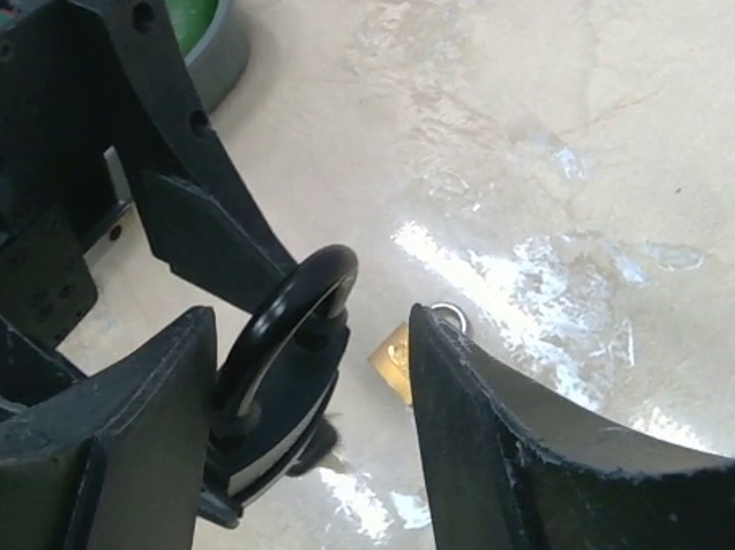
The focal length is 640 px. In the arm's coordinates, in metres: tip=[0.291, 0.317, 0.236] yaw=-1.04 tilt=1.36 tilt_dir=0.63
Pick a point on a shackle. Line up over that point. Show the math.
Shackle: at (297, 307)
Going straight down, the gripper lands at: (317, 324)
Offset right in the picture: about 0.008 m, ignoring height (the point only appears left of the landing spot because of the viewpoint)
Offset up in the picture: about -0.006 m, ignoring height (the point only appears above the landing spot because of the viewpoint)
Picture right, in the arm's axes = (cos(yaw), sin(yaw)) = (cos(-1.04), sin(-1.04)) = (0.506, -0.862)
Picture up, in the arm's axes = (-sin(yaw), cos(yaw)) = (0.862, 0.506)
Move = offset right * picture right + offset up * picture up = 0.008 * (0.506, -0.862) + (-0.006) * (0.862, 0.506) = (-0.001, -0.010) m
Goal = tip + move = (0.291, 0.317) + (-0.001, -0.010) = (0.290, 0.307) m
Distance to move = sqrt((-0.001)^2 + (-0.010)^2) = 0.010 m
Lined up already (within 0.02 m)? 0.010 < 0.02, so yes
